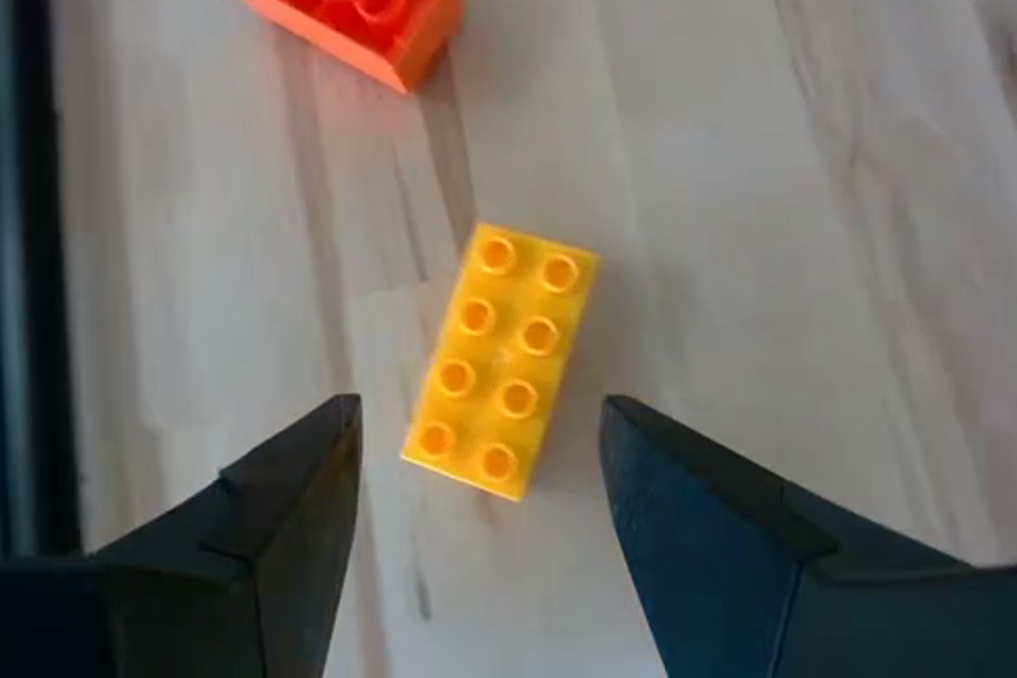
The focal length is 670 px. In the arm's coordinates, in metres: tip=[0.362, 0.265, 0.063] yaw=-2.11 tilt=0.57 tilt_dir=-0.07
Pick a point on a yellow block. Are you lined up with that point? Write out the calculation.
Yellow block: pixel (499, 357)
Spot straight below the gripper: (538, 425)
Offset right in the image ≈ -0.009 m
Offset up in the image ≈ 0.018 m
Image right, in the arm's axes = (cos(yaw), sin(yaw)) = (cos(-2.11), sin(-2.11)) = (-0.513, -0.858)
Image up, in the arm's axes = (-sin(yaw), cos(yaw)) = (0.858, -0.513)
Move = offset right * image right + offset up * image up = -0.009 * (-0.513, -0.858) + 0.018 * (0.858, -0.513) = (0.020, -0.002) m
Goal = tip + move = (0.362, 0.265) + (0.020, -0.002) = (0.382, 0.263) m
Distance to move = sqrt(0.020^2 + (-0.002)^2) = 0.02010 m
Lined up (within 0.02 m)? 0.02010 >= 0.02, so no
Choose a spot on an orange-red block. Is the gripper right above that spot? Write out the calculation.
Orange-red block: pixel (346, 1)
Spot straight below the gripper: (538, 425)
Offset right in the image ≈ -0.050 m
Offset up in the image ≈ 0.121 m
Image right, in the arm's axes = (cos(yaw), sin(yaw)) = (cos(-2.11), sin(-2.11)) = (-0.513, -0.858)
Image up, in the arm's axes = (-sin(yaw), cos(yaw)) = (0.858, -0.513)
Move = offset right * image right + offset up * image up = -0.050 * (-0.513, -0.858) + 0.121 * (0.858, -0.513) = (0.129, -0.019) m
Goal = tip + move = (0.362, 0.265) + (0.129, -0.019) = (0.491, 0.246) m
Distance to move = sqrt(0.129^2 + (-0.019)^2) = 0.130 m
Lined up (within 0.02 m)? 0.130 >= 0.02, so no
